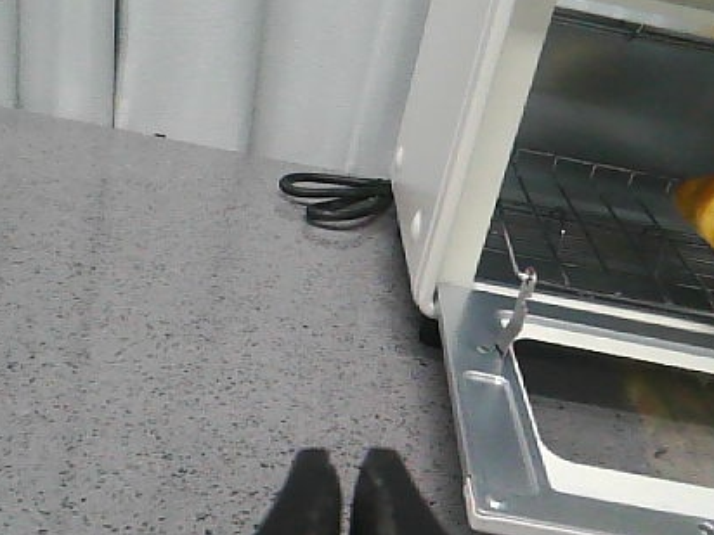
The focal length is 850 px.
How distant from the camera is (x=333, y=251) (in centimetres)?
53.2

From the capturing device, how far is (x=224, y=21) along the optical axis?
24.87 inches

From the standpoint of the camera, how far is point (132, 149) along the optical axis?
2.044 feet

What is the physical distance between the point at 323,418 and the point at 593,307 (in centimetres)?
15.5

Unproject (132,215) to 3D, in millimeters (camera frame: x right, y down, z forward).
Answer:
(-136, -32, 518)

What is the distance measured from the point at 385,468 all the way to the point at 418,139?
0.40m

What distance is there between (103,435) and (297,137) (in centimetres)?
39.4

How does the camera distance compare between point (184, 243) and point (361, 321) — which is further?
point (184, 243)

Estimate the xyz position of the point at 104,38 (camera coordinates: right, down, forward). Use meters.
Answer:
(-0.187, -0.169, 0.634)

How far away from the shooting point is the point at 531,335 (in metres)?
0.40

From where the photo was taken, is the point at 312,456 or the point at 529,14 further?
the point at 529,14

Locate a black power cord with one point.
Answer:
(335, 198)

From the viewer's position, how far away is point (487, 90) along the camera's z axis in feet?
1.22

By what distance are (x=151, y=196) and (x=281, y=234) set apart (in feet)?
0.29

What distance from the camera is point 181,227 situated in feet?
1.70

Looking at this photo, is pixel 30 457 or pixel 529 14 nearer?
pixel 30 457

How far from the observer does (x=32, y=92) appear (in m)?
0.65

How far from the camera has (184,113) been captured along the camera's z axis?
2.162 ft
